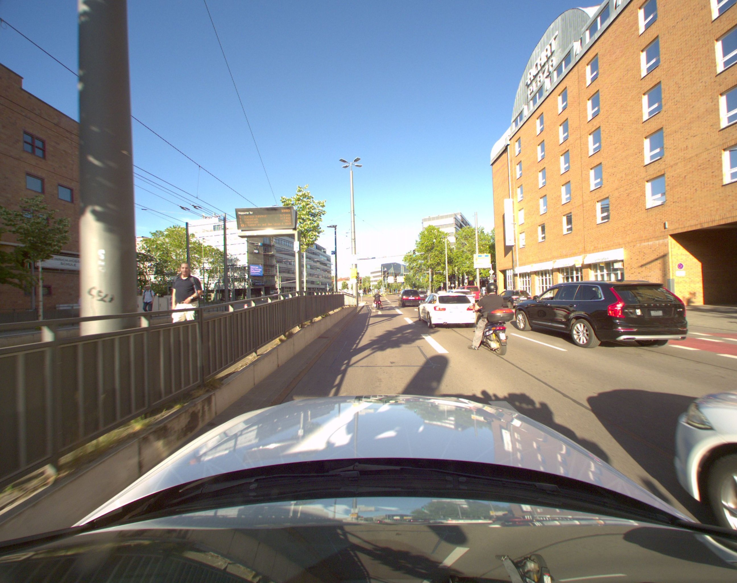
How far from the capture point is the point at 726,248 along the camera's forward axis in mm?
16288

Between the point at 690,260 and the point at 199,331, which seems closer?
the point at 199,331

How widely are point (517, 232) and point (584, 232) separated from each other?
11025 millimetres

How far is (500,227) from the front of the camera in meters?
38.4

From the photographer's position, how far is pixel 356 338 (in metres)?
9.15

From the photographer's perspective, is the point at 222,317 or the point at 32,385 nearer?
the point at 32,385

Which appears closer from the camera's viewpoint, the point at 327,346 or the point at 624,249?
the point at 327,346

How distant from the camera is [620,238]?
19.6m

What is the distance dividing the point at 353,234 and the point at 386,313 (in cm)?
1124

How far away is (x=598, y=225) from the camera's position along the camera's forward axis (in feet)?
70.4

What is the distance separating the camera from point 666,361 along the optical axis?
18.7 ft

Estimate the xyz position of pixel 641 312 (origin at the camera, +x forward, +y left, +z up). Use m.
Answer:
(6.41, -6.22, -0.52)

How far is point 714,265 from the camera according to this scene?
53.4 ft

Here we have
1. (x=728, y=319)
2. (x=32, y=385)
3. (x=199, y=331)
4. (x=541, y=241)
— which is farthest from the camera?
(x=541, y=241)

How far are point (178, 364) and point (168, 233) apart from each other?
83.7 m

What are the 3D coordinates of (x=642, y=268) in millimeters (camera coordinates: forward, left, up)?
(18081, -17627, 1367)

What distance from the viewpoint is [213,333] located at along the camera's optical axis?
342cm

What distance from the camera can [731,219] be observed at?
1344cm

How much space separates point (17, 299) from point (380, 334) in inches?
1309

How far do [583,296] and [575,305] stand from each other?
0.32 m

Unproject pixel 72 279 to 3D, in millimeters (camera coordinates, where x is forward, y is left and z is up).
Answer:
(27962, 30520, 1026)

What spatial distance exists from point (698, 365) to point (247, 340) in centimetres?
846

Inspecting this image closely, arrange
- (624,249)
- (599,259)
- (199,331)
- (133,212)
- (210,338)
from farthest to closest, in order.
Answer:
(599,259) > (624,249) > (210,338) > (199,331) > (133,212)
